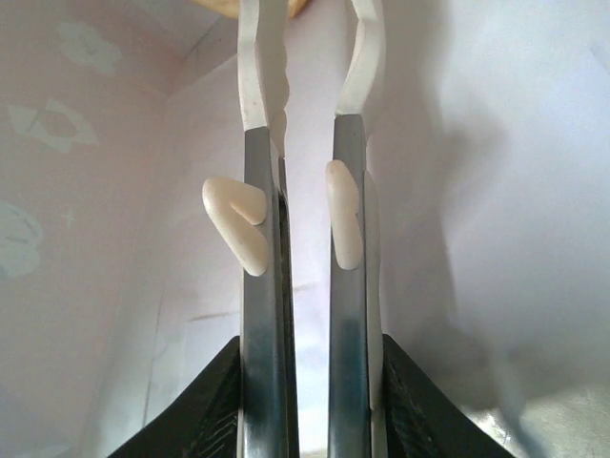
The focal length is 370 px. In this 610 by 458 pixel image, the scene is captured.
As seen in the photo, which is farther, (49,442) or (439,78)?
(49,442)

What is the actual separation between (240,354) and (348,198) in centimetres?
4.3

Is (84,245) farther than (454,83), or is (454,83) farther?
(84,245)

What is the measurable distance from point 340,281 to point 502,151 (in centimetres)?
10.0

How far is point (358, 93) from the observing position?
104 millimetres

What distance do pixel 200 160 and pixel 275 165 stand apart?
17.8 cm

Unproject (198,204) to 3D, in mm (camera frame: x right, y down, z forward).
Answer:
(-73, -15, 257)

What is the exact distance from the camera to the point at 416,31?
0.552 ft

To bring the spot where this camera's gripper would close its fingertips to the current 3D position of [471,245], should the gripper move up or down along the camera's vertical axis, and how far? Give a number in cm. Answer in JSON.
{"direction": "up", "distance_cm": 2.5}

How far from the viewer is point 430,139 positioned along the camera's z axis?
16.1cm

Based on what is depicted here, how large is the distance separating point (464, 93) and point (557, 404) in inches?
4.77

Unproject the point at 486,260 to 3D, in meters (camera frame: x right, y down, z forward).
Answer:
(0.071, 0.013, 0.145)

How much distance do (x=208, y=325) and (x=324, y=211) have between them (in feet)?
0.366

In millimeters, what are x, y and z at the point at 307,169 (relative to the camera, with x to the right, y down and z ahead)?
(1, -31, 201)

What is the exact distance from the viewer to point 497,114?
14.6 cm

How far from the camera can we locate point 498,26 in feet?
0.482

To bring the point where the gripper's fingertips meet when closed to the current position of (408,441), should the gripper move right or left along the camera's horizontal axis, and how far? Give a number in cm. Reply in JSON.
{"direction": "right", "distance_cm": 1.8}

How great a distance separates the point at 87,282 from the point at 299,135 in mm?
216

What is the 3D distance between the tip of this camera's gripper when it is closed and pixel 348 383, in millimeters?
19

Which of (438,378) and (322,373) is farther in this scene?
(322,373)

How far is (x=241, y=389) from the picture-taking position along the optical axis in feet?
0.261

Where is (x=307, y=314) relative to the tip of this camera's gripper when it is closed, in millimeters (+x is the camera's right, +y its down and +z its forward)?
(0, 13, 100)

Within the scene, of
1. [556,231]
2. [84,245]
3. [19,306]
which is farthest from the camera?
[84,245]

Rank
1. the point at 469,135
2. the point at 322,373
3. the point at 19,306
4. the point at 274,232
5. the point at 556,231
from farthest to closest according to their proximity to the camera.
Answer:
the point at 19,306 → the point at 322,373 → the point at 469,135 → the point at 556,231 → the point at 274,232

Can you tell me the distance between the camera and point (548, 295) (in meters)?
0.132

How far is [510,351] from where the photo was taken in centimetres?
13.8

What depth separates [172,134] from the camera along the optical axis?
289mm
